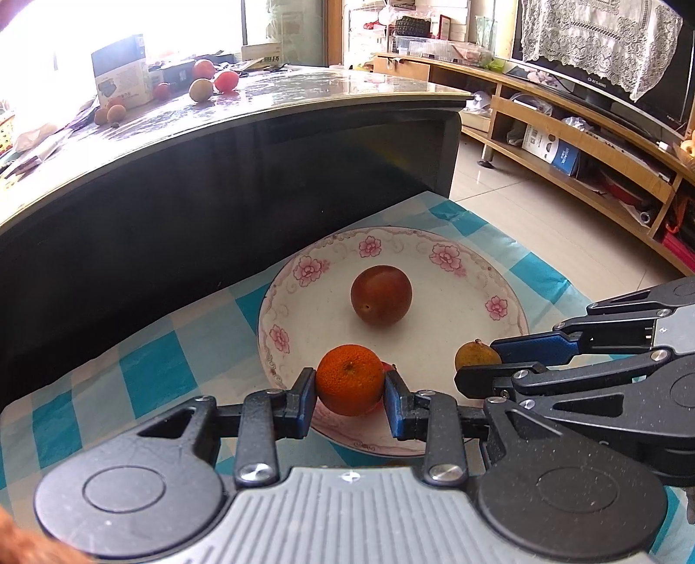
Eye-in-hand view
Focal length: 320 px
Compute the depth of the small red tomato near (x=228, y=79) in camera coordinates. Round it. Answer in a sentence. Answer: The small red tomato near (x=228, y=79) lies at roughly 27 cm from the camera.
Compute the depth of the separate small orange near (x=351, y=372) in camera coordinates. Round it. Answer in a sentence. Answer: The separate small orange near (x=351, y=372) lies at roughly 14 cm from the camera.
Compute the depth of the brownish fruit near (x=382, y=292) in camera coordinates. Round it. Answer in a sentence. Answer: The brownish fruit near (x=382, y=292) lies at roughly 21 cm from the camera.
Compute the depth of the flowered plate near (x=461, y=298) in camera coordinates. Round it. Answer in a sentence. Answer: The flowered plate near (x=461, y=298) lies at roughly 24 cm from the camera.
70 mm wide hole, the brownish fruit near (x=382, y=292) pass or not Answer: Yes.
